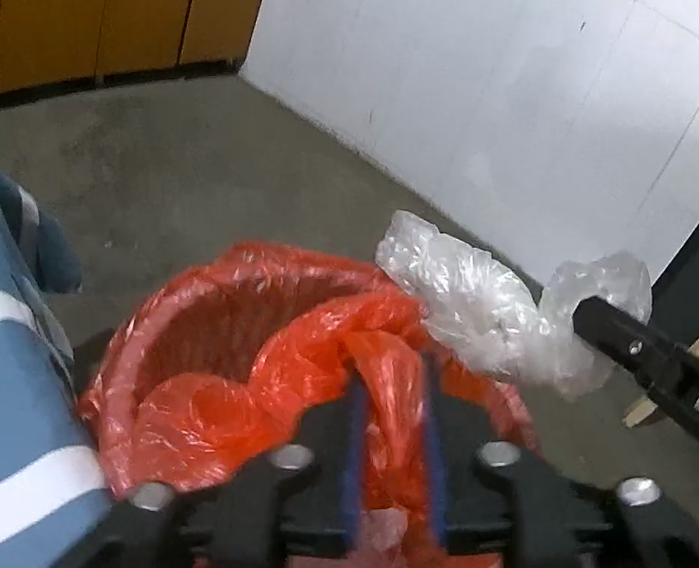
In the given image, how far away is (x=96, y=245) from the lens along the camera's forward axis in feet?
3.192

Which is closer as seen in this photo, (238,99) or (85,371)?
(85,371)

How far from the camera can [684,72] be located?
2.894 ft

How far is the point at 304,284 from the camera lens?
0.356m

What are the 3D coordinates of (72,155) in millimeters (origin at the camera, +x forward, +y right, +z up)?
(1178, -860, 375)

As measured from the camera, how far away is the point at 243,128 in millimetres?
1601

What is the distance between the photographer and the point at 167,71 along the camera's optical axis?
179.0 cm

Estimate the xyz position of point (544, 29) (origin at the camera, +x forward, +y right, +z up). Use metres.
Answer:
(1.102, 0.560, 0.746)

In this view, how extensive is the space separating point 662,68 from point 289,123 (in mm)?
1357

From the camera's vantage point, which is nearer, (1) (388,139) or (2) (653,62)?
(2) (653,62)

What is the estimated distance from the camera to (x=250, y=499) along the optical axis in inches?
2.82

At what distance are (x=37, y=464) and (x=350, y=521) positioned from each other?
0.205 m

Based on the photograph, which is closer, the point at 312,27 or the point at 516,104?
the point at 516,104

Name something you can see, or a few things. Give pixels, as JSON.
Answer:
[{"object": "crumpled red plastic bag", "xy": [320, 358]}, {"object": "clear plastic bag", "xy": [470, 292]}]

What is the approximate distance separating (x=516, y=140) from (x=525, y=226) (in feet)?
0.914

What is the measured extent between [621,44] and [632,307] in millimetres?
1227

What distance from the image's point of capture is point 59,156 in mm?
1152

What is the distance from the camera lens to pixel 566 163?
1213 millimetres
